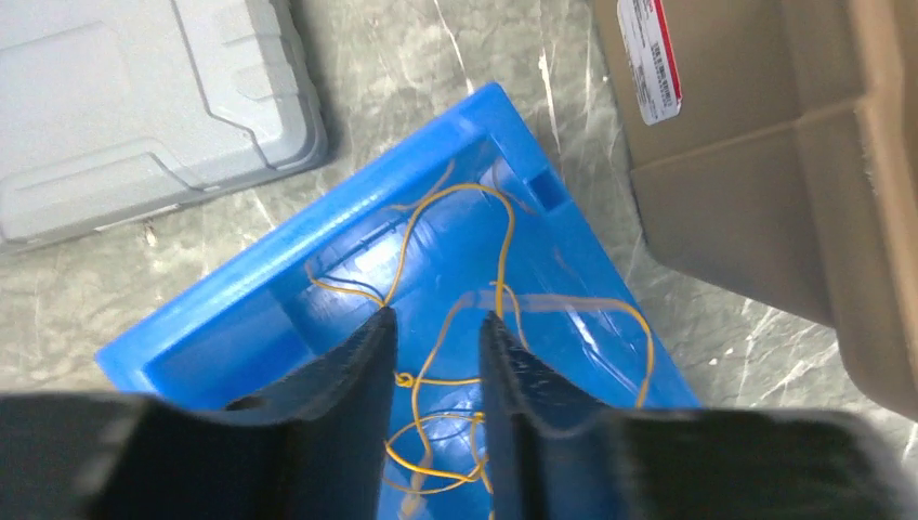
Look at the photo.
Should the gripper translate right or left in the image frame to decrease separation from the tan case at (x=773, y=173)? Right
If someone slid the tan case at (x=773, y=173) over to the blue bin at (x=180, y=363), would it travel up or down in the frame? Down
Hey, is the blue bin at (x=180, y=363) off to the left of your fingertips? Yep
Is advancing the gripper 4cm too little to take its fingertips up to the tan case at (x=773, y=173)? Nope
